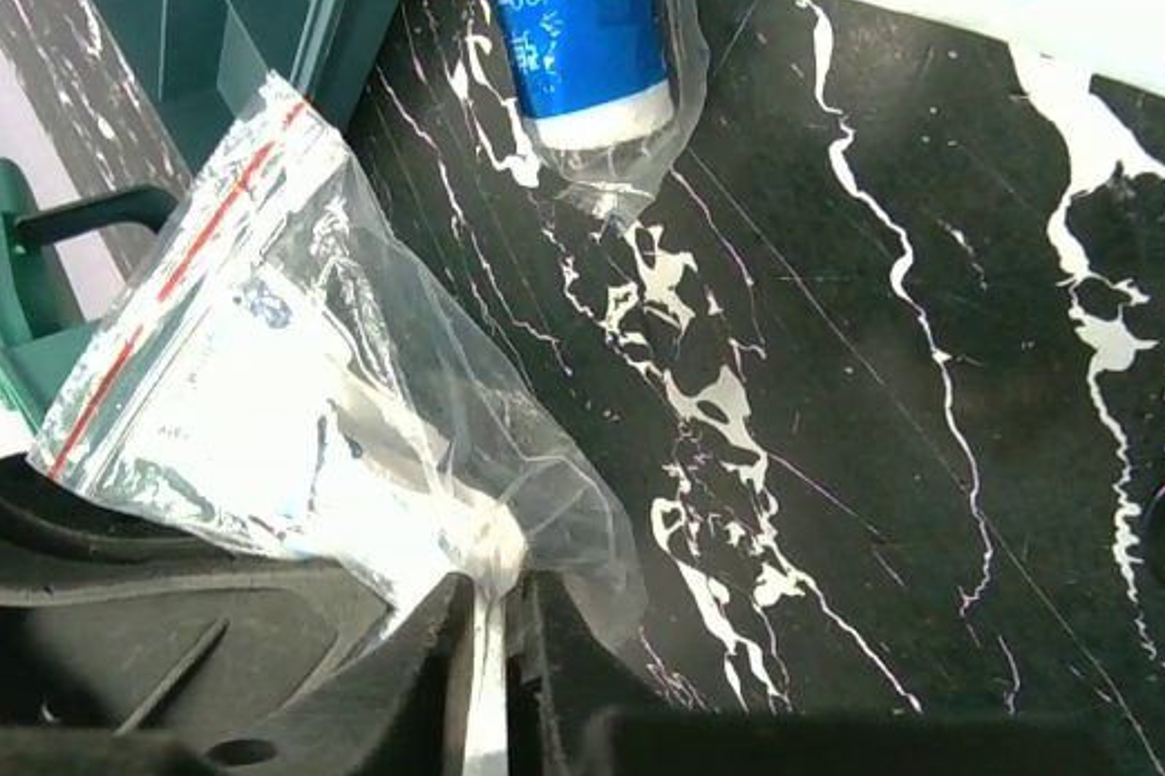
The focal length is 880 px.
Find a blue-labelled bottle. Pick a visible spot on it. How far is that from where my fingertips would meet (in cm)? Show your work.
Where the fingertips would meet: pixel (490, 586), depth ≈ 14.9 cm
Blue-labelled bottle: pixel (578, 14), depth ≈ 15.6 cm
Ahead = object depth - fingertip depth = 15.6 - 14.9 = 0.7 cm
Right of the fingertips ≈ 1.5 cm
Down from the fingertips ≈ -10.1 cm
Straight-line distance = sqrt(ahead^2 + right^2 + down^2) = sqrt(0.7^2 + 1.5^2 + (-10.1)^2) = 10.2 cm
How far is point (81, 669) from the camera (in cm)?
18.4
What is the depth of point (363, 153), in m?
0.293
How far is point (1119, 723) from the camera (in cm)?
16.6
